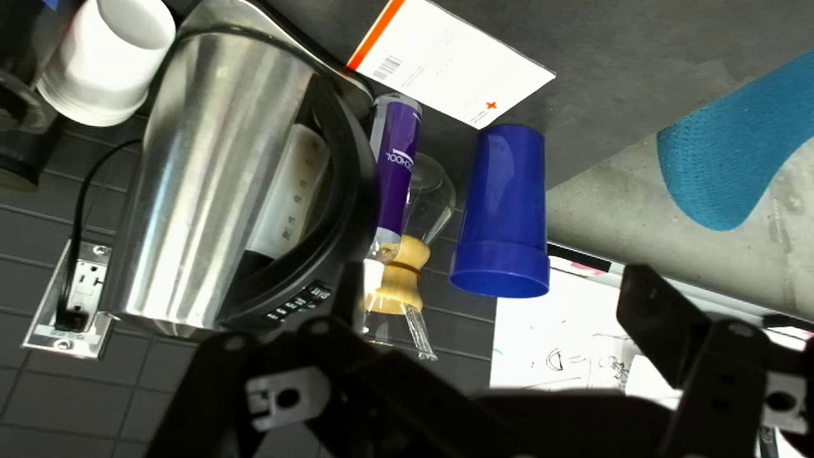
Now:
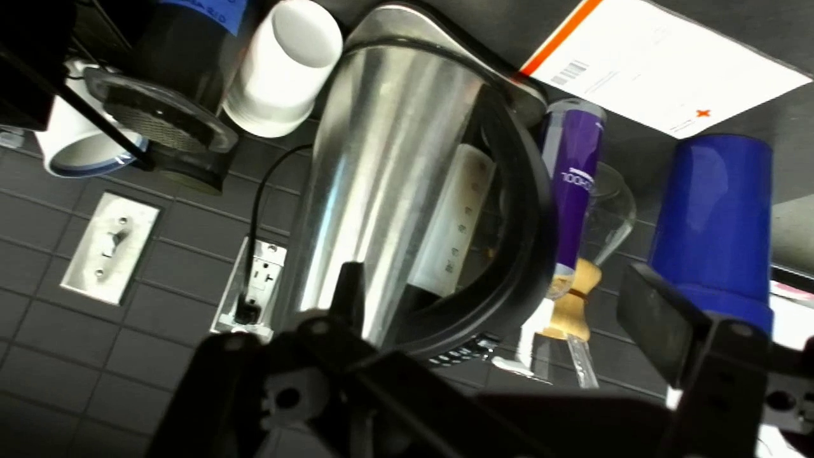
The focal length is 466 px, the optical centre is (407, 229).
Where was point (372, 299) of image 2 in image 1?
[213, 266]
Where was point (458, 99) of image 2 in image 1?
[292, 85]
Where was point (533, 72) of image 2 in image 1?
[357, 67]
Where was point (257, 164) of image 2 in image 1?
[79, 161]
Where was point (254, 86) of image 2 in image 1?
[77, 67]
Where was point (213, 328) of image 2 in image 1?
[27, 342]
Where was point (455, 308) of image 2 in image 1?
[292, 260]
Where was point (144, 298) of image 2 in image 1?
out of view
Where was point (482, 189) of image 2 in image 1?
[316, 166]
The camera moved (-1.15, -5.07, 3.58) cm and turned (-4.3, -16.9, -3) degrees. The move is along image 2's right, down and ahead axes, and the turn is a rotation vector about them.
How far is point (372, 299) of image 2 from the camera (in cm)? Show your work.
Same point in image 1: (213, 266)
Lens distortion: small
Without the rotation = (213, 266) rotated by (4.3, 16.9, 3) degrees = (360, 223)
Disparity in y = 223 - 299 = -76 px
Pixels from centre = 223 - 229 = -6 px
Depth = (focal length * move down - pixels from centre * move ahead) / disparity = (466 * (-5.07) - (-6) * 3.58) / (-76) = (-2362.62 - (-21.48)) / (-76) = -2341.14 / (-76) = 30.8 cm
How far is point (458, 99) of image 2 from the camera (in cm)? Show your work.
Same point in image 1: (292, 85)
Lens distortion: small
Without the rotation = (292, 85) rotated by (4.3, 16.9, 3) degrees = (439, 48)
Disparity in y = 48 - 99 = -51 px
Pixels from centre = 48 - 229 = -181 px
Depth = (focal length * move down - pixels from centre * move ahead) / disparity = (466 * (-5.07) - (-181) * 3.58) / (-51) = (-2362.62 - (-647.98)) / (-51) = -1714.64 / (-51) = 33.6 cm
